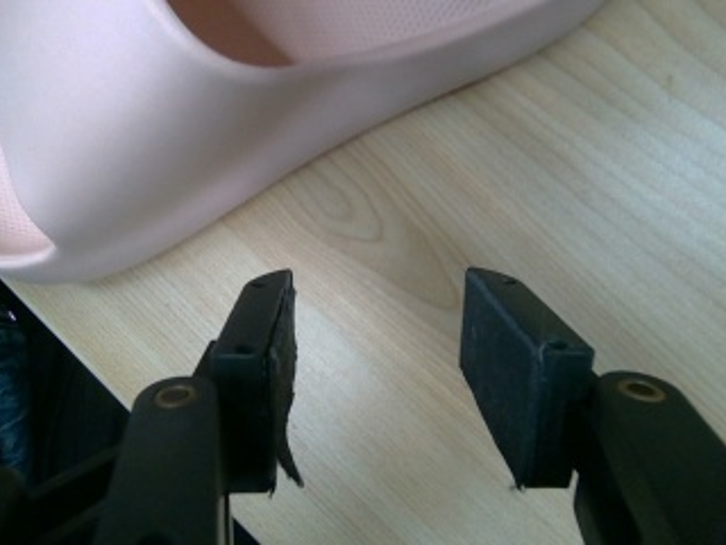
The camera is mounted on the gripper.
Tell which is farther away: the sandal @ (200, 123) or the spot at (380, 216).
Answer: The spot at (380, 216).
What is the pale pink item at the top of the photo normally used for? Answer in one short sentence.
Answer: It is worn on the foot.
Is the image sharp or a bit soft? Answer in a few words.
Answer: A bit soft
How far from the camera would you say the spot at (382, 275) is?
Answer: 17.6 cm.
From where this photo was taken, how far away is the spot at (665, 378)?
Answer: 16.8 cm.
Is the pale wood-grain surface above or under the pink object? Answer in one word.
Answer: Under
